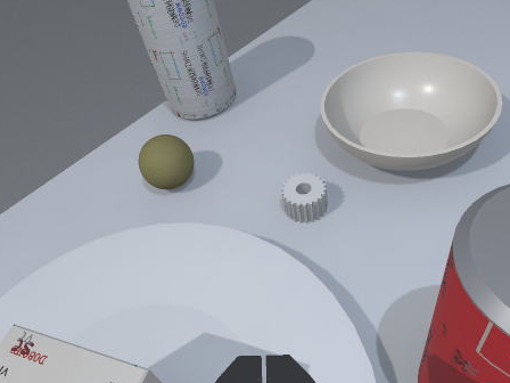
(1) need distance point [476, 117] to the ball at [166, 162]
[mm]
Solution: Approx. 228 mm
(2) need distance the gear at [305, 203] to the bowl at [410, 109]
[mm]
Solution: Approx. 137 mm
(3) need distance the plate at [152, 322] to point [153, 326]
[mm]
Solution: Approx. 4 mm
